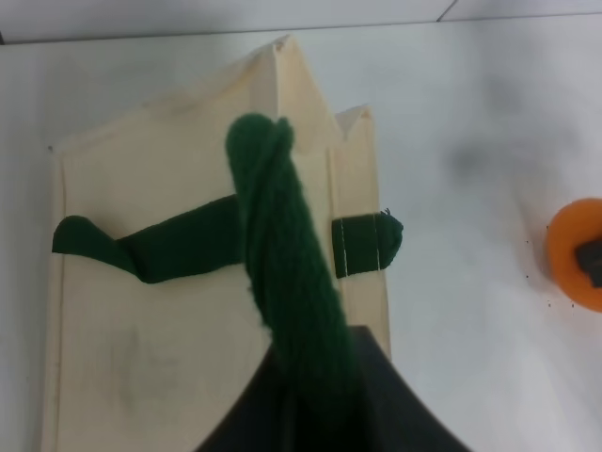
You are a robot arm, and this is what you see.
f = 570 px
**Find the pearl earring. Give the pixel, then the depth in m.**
No pearl earring in view, so I can't say.

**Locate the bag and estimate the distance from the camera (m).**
(161, 330), 0.396 m

